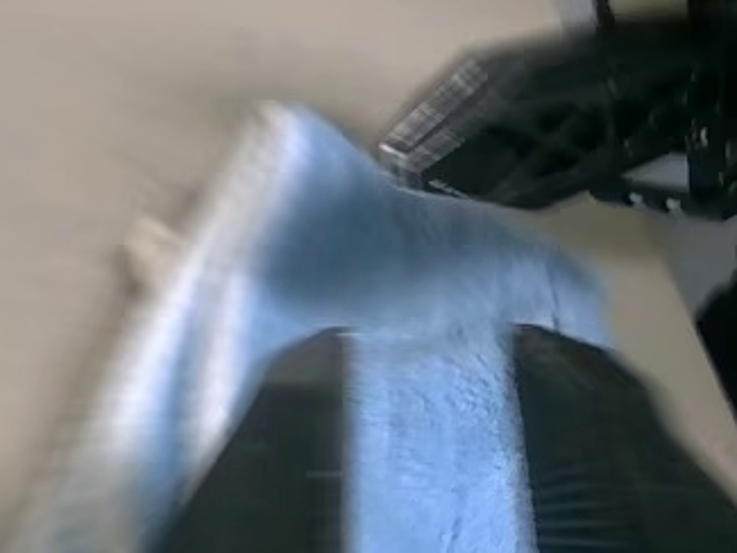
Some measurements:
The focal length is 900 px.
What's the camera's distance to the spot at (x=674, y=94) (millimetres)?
Close to 177 millimetres.

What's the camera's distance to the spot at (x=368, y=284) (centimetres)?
It's about 22.8 centimetres away.

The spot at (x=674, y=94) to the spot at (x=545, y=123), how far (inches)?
Roughly 1.3 inches.

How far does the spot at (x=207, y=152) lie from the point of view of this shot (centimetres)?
Around 28.8 centimetres.

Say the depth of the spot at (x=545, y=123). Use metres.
The camera is 0.163 metres from the spot at (x=545, y=123).

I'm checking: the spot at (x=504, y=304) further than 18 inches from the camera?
No

